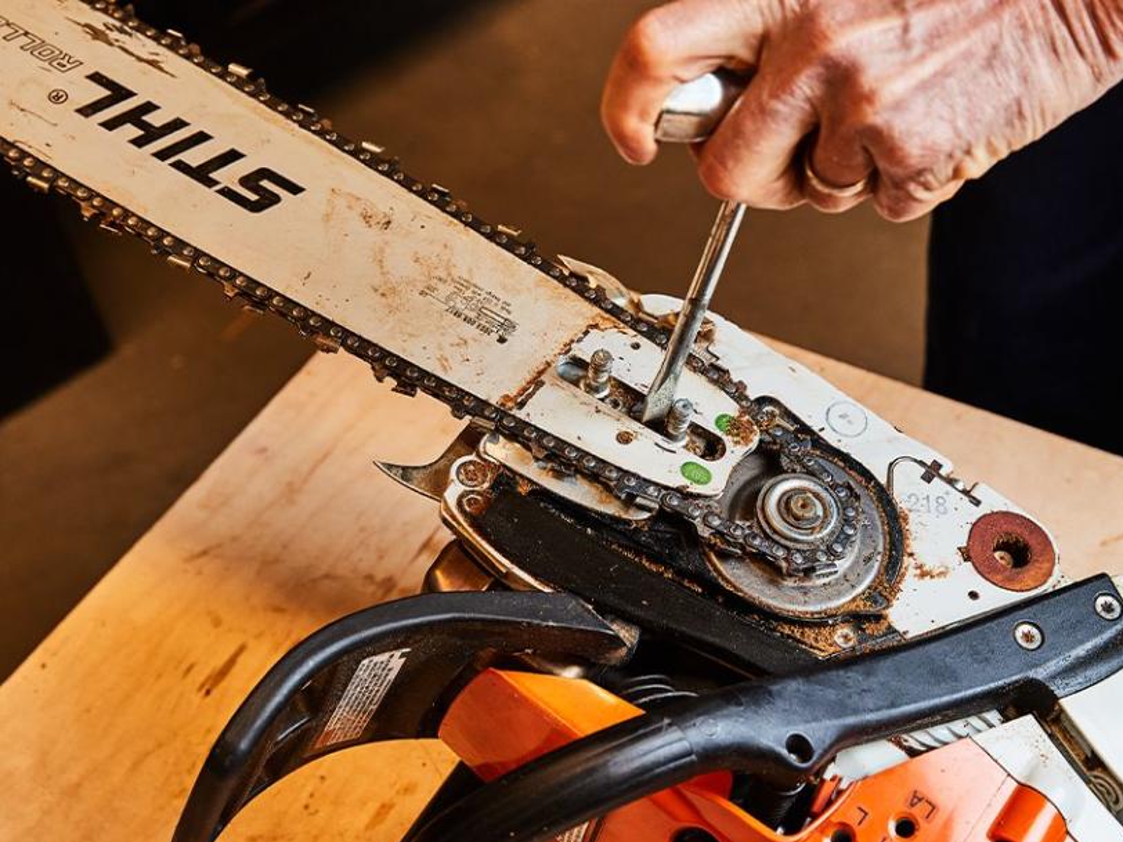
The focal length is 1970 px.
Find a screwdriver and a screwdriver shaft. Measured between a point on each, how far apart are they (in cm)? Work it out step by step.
Screwdriver: pixel (685, 129), depth: about 64.7 cm
Screwdriver shaft: pixel (693, 311), depth: about 70.0 cm
Offset across the image: about 5.7 cm
Depth offset = 70.0 - 64.7 = 5.3 cm
Total distance = sqrt(offset across the image^2 + depth offset^2) = sqrt(5.7^2 + 5.3^2) = 7.8 cm
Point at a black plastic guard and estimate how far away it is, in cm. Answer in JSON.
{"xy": [374, 690], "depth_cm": 66.5}
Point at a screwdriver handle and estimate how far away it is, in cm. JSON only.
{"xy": [699, 107], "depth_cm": 64.3}
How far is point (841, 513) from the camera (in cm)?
71.1
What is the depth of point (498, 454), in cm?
70.8
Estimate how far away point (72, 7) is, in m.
0.781
